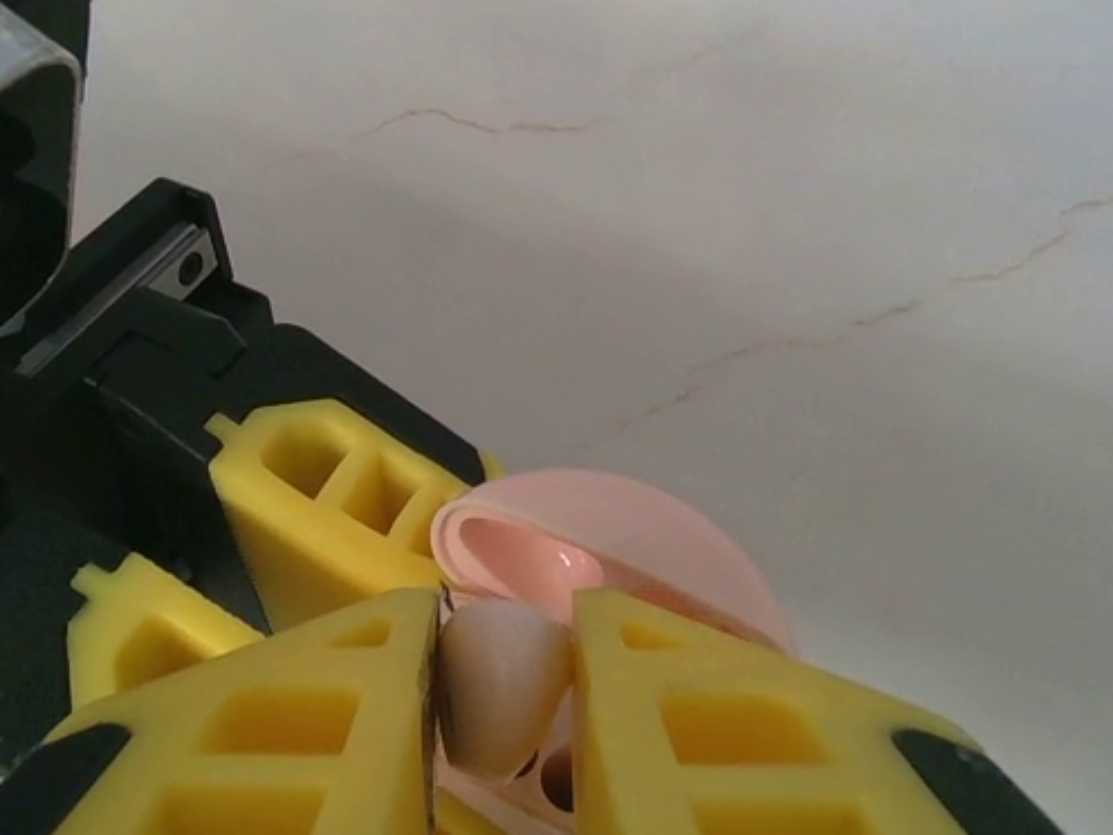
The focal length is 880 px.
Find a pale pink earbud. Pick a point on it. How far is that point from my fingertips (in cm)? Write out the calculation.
Where the fingertips would meet: pixel (506, 635), depth ≈ 9.4 cm
Pale pink earbud: pixel (503, 701), depth ≈ 8.2 cm
Ahead = object depth - fingertip depth = 8.2 - 9.4 = -1.2 cm
Right of the fingertips ≈ 0.0 cm
Down from the fingertips ≈ 0.2 cm
Distance = √(ahead² + right² + down²) = √((-1.2)² + 0.0² + 0.2²) = 1.2 cm
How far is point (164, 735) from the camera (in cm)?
6.2
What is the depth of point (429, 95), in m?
0.34
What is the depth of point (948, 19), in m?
0.28
